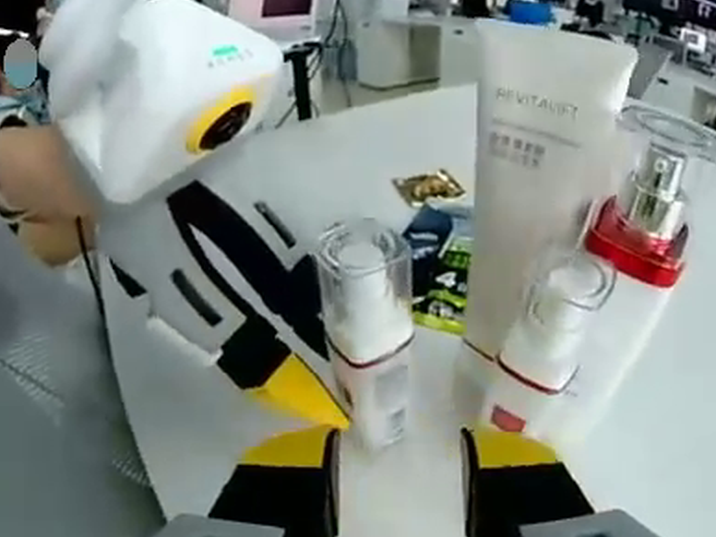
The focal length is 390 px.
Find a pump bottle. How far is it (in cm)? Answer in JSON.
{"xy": [368, 329], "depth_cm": 13.2}
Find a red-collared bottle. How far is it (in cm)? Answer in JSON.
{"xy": [639, 227], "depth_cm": 11.2}
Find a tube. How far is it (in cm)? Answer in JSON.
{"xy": [537, 181], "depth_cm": 13.6}
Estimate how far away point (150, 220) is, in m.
0.124
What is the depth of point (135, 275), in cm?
11.9
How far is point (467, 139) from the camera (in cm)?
53.7
